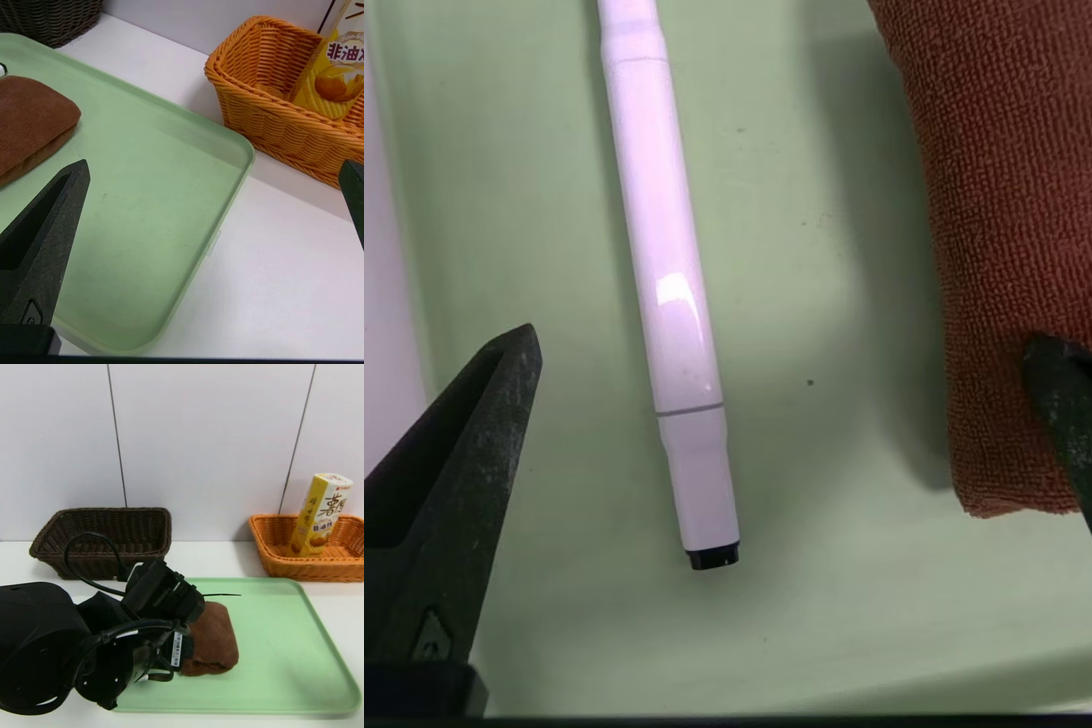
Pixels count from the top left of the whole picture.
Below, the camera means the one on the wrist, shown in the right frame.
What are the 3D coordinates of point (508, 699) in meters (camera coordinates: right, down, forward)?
(-0.054, 0.083, 0.159)

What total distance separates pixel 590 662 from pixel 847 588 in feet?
0.217

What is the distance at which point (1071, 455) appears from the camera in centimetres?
10.4

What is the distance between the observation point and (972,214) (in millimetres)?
127

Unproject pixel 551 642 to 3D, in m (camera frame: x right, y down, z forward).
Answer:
(-0.043, 0.068, 0.158)

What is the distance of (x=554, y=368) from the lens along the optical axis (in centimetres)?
15.9

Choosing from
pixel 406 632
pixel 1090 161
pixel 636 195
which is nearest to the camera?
pixel 406 632

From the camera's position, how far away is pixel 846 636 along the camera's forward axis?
0.161 meters

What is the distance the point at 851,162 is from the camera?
0.534 ft

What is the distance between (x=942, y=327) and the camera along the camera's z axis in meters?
0.163

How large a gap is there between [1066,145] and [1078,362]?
3.9cm

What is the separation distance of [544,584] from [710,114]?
4.84 inches

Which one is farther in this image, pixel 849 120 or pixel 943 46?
pixel 849 120

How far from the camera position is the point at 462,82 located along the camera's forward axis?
15.9cm

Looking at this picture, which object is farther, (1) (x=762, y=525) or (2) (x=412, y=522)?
(1) (x=762, y=525)

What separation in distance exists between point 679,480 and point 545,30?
0.115 metres

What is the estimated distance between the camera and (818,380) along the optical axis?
162mm

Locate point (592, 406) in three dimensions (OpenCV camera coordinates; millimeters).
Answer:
(-33, 11, 159)

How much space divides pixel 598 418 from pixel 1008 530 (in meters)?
0.106

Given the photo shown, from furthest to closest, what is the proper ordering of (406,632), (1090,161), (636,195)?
(636,195) > (1090,161) > (406,632)

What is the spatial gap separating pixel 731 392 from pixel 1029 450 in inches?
2.68

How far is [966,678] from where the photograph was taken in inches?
6.37
